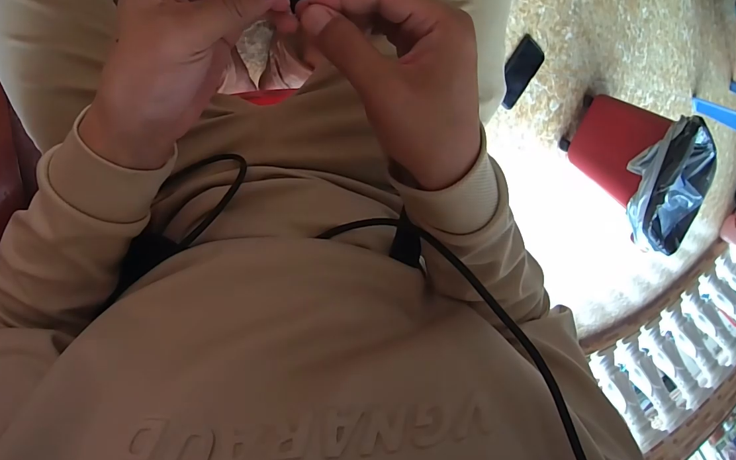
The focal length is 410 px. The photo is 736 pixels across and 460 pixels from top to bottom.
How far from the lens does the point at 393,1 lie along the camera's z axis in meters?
0.178

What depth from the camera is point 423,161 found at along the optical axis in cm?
20.3

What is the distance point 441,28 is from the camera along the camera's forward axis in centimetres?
17.8

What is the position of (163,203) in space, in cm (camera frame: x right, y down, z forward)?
(-17.7, -1.9, 32.1)

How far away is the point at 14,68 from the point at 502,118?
3.168ft

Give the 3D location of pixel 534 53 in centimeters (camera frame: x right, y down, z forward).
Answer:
(42.7, -39.4, 86.3)

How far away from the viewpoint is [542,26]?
0.841 meters

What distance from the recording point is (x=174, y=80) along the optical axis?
0.521 ft

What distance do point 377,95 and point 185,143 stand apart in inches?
9.55

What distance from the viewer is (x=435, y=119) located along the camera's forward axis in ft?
0.623

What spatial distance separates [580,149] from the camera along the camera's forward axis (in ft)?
3.148

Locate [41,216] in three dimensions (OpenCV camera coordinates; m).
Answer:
(-0.187, 0.000, 0.181)

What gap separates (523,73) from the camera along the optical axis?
88.1cm

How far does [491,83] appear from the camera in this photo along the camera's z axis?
0.389 metres
